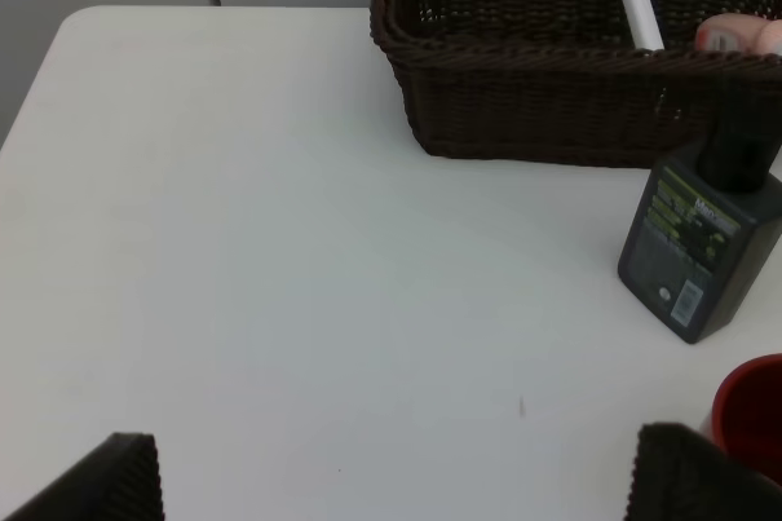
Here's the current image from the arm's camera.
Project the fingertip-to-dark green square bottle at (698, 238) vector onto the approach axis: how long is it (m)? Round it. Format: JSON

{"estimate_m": 0.28}

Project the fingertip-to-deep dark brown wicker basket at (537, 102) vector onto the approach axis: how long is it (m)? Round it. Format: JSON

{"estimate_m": 0.40}

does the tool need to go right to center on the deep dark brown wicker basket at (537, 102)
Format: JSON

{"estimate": true}

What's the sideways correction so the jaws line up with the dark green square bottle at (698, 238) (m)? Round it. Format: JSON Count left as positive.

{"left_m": -0.16}

